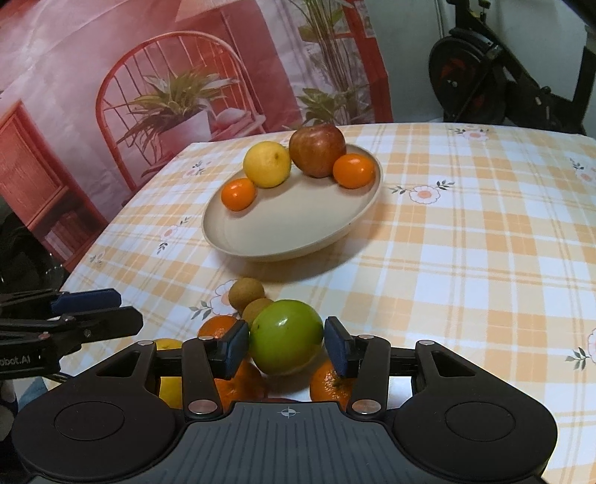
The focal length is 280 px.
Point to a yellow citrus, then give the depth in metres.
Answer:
(266, 164), 0.298 metres

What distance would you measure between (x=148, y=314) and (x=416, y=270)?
0.852 feet

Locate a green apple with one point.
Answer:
(286, 337)

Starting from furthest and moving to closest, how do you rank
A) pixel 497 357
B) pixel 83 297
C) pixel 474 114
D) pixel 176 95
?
pixel 474 114 → pixel 176 95 → pixel 83 297 → pixel 497 357

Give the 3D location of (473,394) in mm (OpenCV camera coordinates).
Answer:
(48, 34, 53)

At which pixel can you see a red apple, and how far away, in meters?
[317,150], 0.276 meters

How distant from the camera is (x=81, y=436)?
3.7 centimetres

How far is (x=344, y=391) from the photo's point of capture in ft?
0.384

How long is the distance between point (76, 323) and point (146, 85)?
0.654 metres

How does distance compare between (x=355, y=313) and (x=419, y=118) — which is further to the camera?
(x=419, y=118)

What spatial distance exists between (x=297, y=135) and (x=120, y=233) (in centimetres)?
35.0

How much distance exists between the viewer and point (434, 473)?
0.034 metres

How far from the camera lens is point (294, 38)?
0.613 m

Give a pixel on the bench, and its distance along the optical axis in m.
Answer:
[484,242], 0.185 m

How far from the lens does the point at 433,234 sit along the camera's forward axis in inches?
8.33

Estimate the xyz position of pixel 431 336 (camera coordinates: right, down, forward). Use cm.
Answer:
(9.5, 5.0, 15.9)

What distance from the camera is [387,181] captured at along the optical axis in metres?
0.278

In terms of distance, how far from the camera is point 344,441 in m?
0.046

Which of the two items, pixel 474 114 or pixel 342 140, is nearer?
pixel 342 140

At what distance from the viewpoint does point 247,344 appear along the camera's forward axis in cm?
13.0

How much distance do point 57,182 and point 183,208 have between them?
18.50 inches
